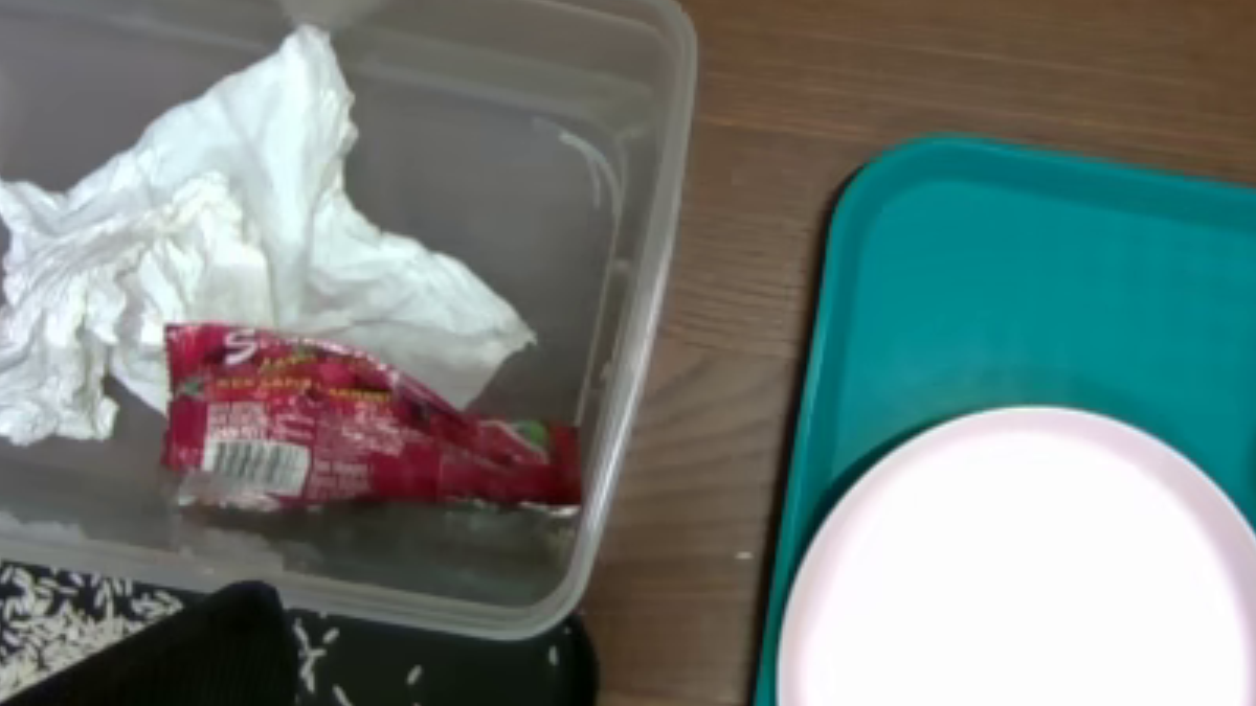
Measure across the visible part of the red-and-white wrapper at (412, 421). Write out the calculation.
Real size ≈ 12.4 cm
Endpoints: (168, 415), (564, 425)
Size in pixels = √((564 − 168)² + (425 − 415)²) = 396 px
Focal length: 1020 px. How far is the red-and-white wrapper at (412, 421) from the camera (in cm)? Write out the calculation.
Depth = focal length × real size / size in pixels = 1020 × 12.4 / 396 = 31.9 cm
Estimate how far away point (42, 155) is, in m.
0.361
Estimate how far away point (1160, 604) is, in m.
0.375
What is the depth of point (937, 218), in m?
0.396
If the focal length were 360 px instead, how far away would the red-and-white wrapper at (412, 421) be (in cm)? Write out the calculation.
Depth = focal length × real size / size in pixels = 360 × 12.4 / 396 = 11.3 cm
